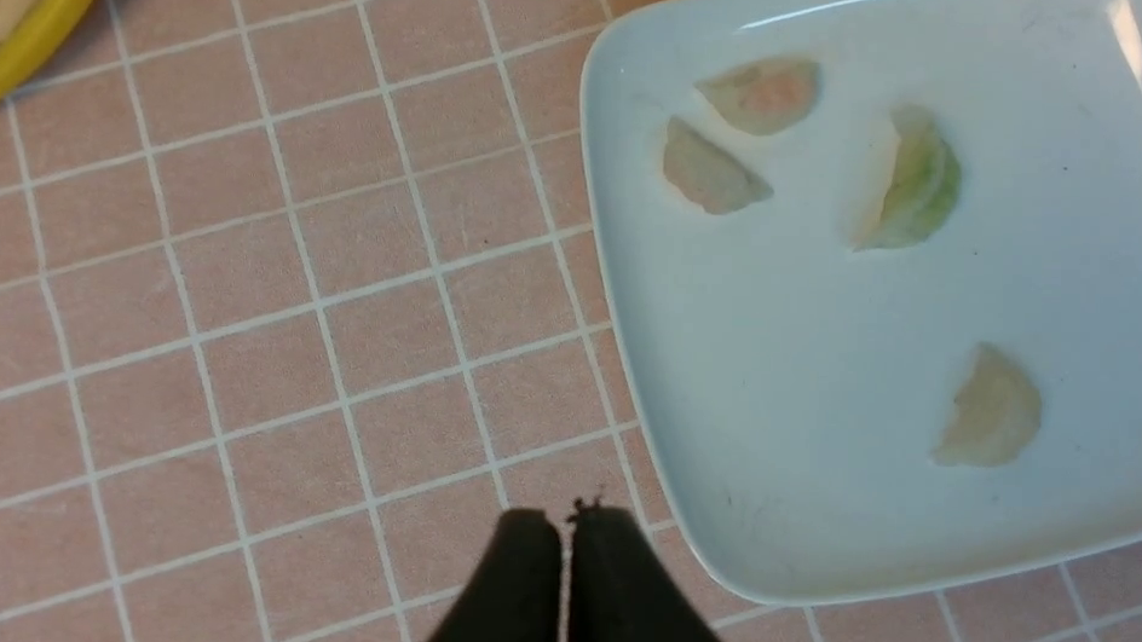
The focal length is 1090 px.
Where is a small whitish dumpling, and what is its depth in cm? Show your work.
Pixel: (708, 174)
Edges: (666, 146), (748, 204)
Span in the image = √((748 − 666)² + (204 − 146)²) = 100 px
Physical span ≈ 3.9 cm
Depth = focal length × physical span ÷ span in the image = 1090 × 3.9 ÷ 100 = 42.5 cm
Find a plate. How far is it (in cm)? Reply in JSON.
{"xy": [799, 341], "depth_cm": 41.4}
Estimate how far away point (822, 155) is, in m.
0.428
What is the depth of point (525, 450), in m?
0.408
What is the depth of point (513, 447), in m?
0.408
